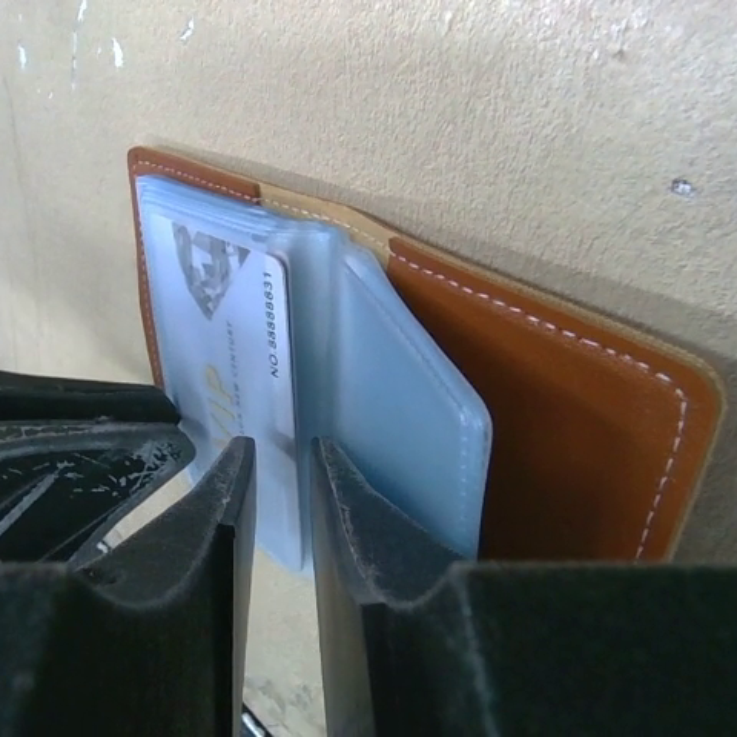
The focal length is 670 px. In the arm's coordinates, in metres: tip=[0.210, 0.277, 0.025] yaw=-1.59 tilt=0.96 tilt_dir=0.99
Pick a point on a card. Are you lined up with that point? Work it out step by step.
Card: pixel (232, 352)
Where the gripper would land if lowered straight down: (286, 445)
Gap right in the picture ≈ -0.017 m
Gap up in the picture ≈ 0.018 m
Picture right, in the arm's axes = (cos(yaw), sin(yaw)) = (cos(-1.59), sin(-1.59)) = (-0.019, -1.000)
Picture up, in the arm's axes = (-sin(yaw), cos(yaw)) = (1.000, -0.019)
Move = gap right * picture right + gap up * picture up = -0.017 * (-0.019, -1.000) + 0.018 * (1.000, -0.019) = (0.018, 0.017) m
Target = tip + move = (0.210, 0.277) + (0.018, 0.017) = (0.228, 0.294) m
Distance to move = sqrt(0.018^2 + 0.017^2) = 0.025 m
Lined up (within 0.02 m)? 0.025 >= 0.02, so no
